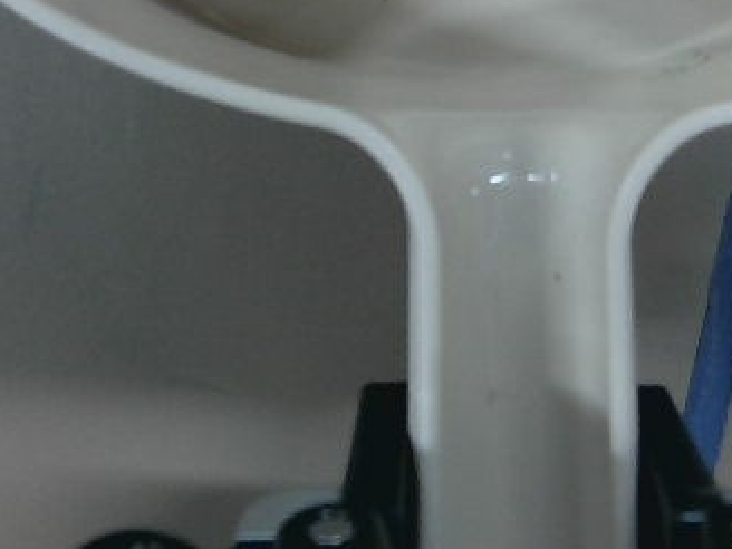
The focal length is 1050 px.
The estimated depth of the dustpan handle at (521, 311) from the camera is 14.0 centimeters.
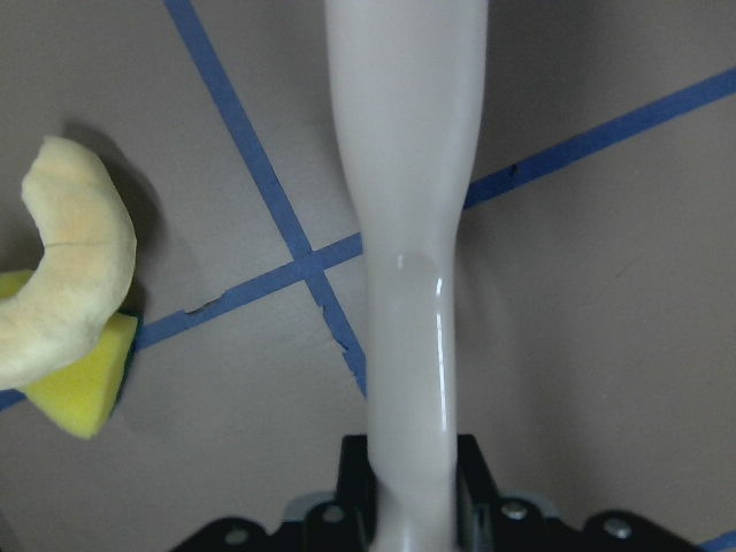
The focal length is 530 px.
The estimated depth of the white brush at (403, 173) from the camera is 13.5 centimeters.
